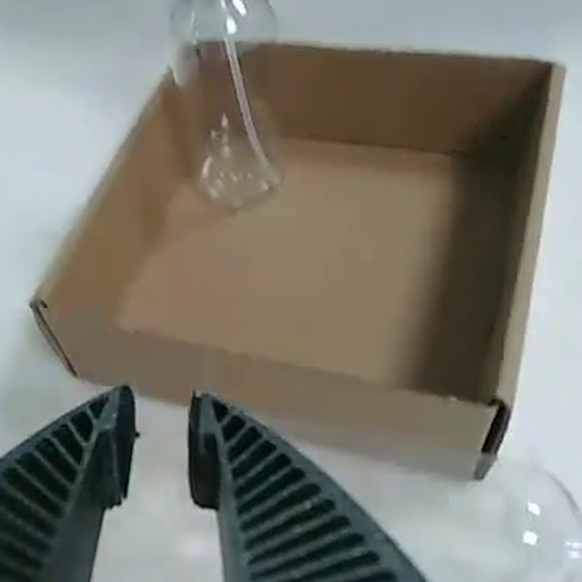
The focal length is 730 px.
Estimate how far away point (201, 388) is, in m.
0.262
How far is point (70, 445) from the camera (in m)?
0.118
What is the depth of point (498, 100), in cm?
30.5
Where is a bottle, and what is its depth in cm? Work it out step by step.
Position in the image: (224, 18)
Edges: (174, 64), (261, 61)
Size in pixels = sqrt((261 - 174)**2 + (64 - 61)**2) = 87 px
Real size ~ 3.5 cm
Distance = focal length * real size / size in pixels = 730 * 3.5 / 87 = 29.4 cm
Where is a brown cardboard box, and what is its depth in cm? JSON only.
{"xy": [351, 308], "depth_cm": 30.2}
